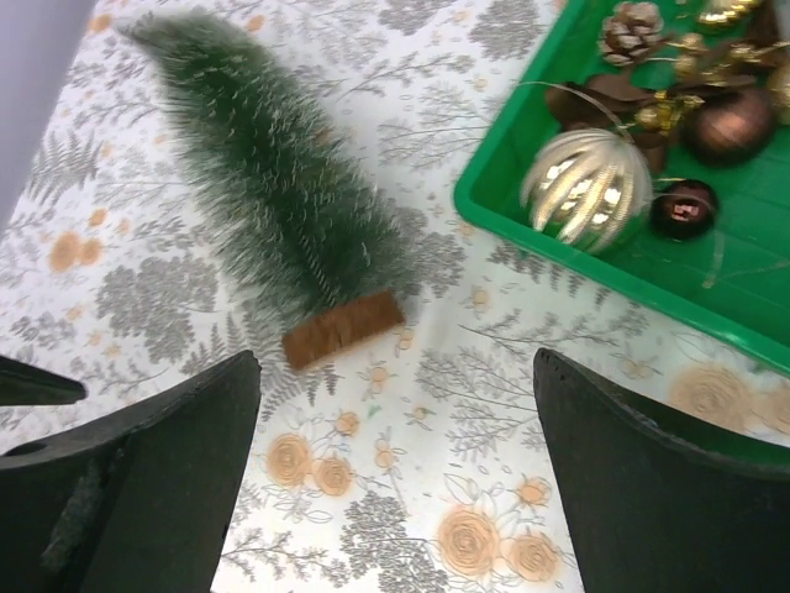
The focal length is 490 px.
In this photo, the way the bristly tree must go, left or right, to reach the ribbed silver bauble at pixel (588, 184) is right.
Shifting the glossy dark bauble at pixel (733, 126) onto where the scaly pine cone at pixel (632, 30) is means going, along the camera's axes, 0.037 meters to the left, 0.079 meters up and 0.043 meters forward.
The way the glossy dark bauble at pixel (733, 126) must go, vertically in the frame, to land at the bristly tree is down.
